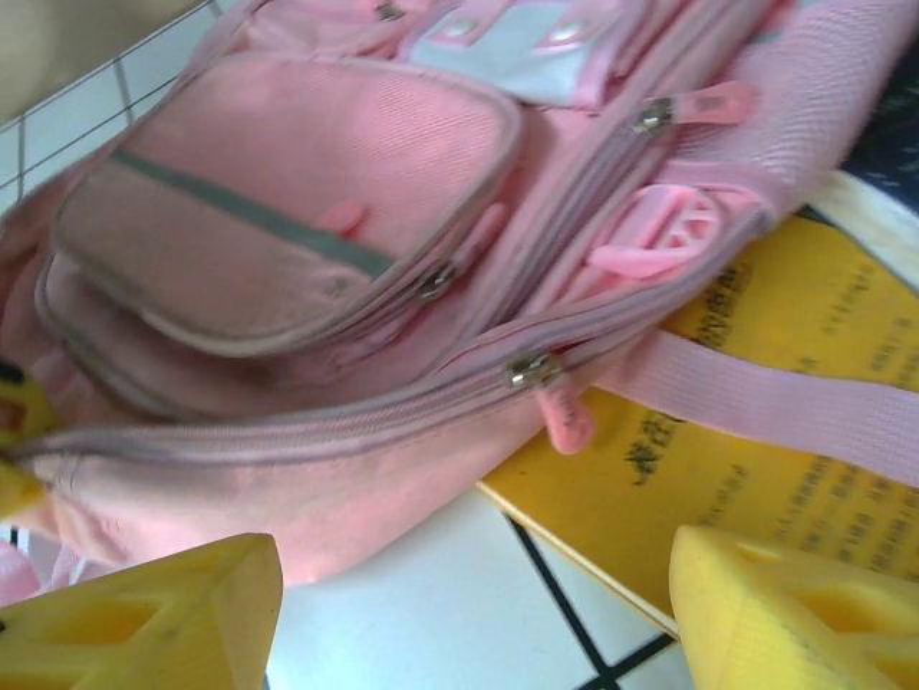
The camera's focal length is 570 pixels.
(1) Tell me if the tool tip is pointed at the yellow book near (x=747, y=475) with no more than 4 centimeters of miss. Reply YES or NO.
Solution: NO.
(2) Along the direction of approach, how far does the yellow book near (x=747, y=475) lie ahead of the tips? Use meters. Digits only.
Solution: 0.059
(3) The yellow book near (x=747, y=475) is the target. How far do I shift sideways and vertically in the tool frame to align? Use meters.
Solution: right: 0.079 / down: 0.030
